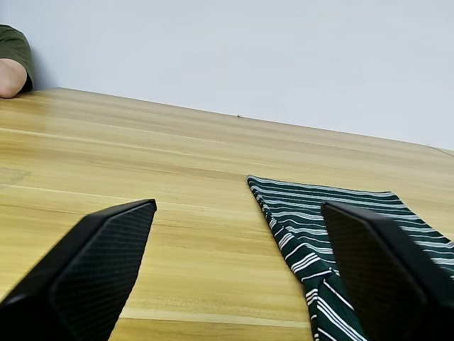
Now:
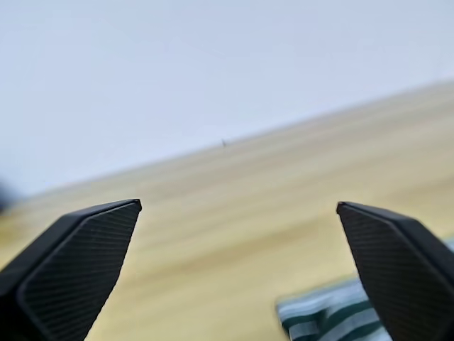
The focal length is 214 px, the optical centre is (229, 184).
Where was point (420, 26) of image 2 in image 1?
[428, 80]
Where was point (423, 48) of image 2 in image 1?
[422, 99]
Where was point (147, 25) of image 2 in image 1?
out of view
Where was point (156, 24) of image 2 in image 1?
out of view
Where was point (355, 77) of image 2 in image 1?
[359, 98]
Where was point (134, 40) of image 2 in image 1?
out of view
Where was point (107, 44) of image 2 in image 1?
out of view
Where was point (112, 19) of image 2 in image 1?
out of view
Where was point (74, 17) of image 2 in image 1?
out of view
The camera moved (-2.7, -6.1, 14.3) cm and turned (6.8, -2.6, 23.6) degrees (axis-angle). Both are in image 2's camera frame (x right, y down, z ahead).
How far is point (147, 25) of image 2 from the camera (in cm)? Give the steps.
Match in image 1: out of view, so can't triangulate
Depth ≈ 52.5 cm
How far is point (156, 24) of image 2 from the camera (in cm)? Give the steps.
Match in image 1: out of view, so can't triangulate
Depth ≈ 52.7 cm
